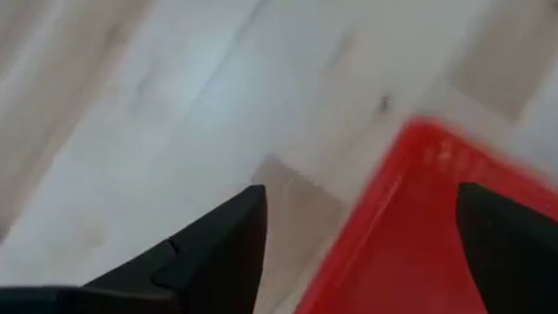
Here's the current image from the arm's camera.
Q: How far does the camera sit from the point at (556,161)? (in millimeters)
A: 188
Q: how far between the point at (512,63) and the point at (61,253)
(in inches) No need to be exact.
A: 9
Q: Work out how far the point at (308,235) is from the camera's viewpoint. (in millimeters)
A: 209
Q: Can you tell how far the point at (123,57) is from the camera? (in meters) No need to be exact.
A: 0.22
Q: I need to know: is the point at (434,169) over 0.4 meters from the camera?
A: No.
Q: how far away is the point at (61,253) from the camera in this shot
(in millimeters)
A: 230
